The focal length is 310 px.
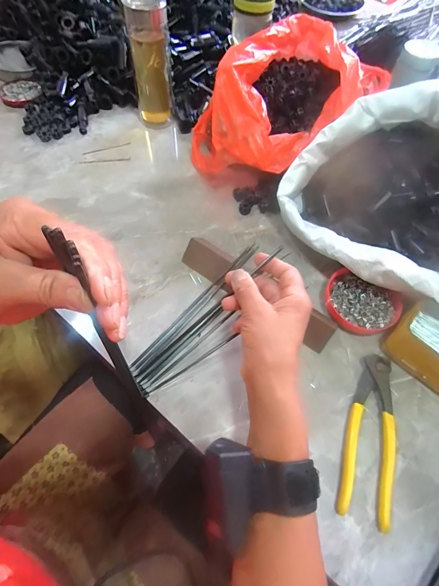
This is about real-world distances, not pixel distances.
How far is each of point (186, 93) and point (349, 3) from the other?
2.139ft

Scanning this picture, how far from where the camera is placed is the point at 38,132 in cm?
55.9

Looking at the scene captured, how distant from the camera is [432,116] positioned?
398 mm

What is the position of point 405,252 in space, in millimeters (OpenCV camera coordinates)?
(222, -49, 375)

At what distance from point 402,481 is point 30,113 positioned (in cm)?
79.8

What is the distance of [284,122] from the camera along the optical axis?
0.51 metres

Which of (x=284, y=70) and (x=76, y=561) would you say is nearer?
(x=76, y=561)

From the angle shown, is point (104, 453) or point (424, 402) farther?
point (104, 453)

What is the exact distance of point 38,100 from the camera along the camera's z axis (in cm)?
60.1

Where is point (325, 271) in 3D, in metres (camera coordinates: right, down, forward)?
(0.150, -0.030, 0.442)

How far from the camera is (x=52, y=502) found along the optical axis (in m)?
0.43

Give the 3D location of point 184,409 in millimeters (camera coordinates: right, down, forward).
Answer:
(-38, 127, 342)

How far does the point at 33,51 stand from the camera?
615mm

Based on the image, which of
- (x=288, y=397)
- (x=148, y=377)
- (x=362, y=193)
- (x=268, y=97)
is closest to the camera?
(x=288, y=397)

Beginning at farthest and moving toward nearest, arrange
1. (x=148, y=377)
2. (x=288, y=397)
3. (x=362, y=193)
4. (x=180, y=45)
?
(x=180, y=45) > (x=362, y=193) > (x=148, y=377) > (x=288, y=397)

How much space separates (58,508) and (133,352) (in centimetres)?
25.2

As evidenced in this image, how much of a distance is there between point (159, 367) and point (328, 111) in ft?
1.49

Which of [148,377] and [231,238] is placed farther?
[231,238]

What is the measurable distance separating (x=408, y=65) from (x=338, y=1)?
0.48 metres

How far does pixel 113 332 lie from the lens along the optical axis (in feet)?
0.65

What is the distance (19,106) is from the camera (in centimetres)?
60.3

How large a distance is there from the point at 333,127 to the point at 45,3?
0.69 metres

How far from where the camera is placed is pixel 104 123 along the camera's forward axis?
60.1 centimetres
